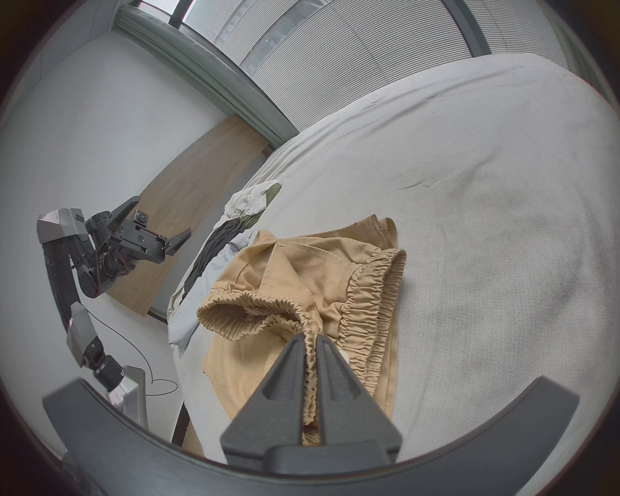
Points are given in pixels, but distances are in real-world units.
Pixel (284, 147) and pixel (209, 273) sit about 40 inches from each other.
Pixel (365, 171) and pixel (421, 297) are 9 inches apart.
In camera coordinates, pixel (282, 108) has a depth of 41 inches.
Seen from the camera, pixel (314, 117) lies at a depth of 41 inches.
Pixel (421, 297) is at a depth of 4 inches.
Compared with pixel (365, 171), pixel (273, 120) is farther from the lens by 32 inches.
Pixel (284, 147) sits 42 inches from the camera.
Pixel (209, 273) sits 17 inches from the camera.
